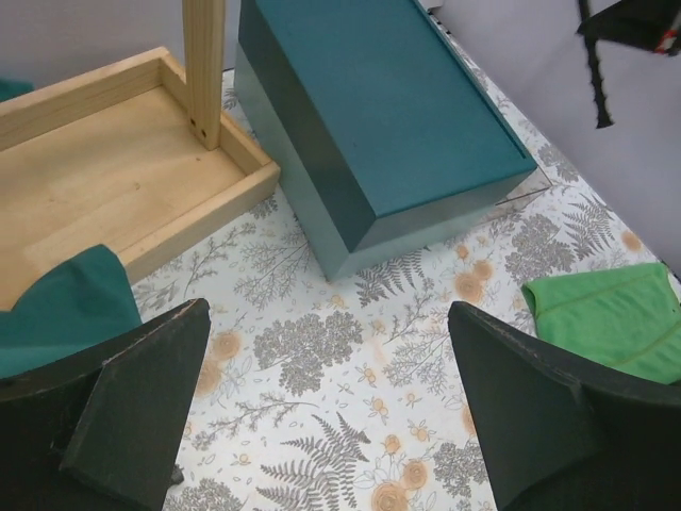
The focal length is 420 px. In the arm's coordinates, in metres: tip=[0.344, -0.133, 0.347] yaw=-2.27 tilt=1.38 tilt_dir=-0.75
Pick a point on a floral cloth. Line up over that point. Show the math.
Floral cloth: at (330, 407)
Spot straight below the gripper: (240, 422)
Gap right in the image ≈ 0.095 m
Gap up in the image ≈ 0.020 m
Image right, in the arm's axes = (cos(yaw), sin(yaw)) = (cos(-2.27), sin(-2.27)) = (-0.644, -0.765)
Image up, in the arm's axes = (-sin(yaw), cos(yaw)) = (0.765, -0.644)
Move = gap right × image right + gap up × image up = 0.095 × (-0.644, -0.765) + 0.020 × (0.765, -0.644) = (-0.046, -0.086) m
Goal = tip + move = (0.344, -0.133) + (-0.046, -0.086) = (0.298, -0.219) m
Length of the move = √((-0.046)² + (-0.086)²) = 0.098 m
Lined up before the move (within 0.02 m)? 0.098 ≥ 0.02, so no
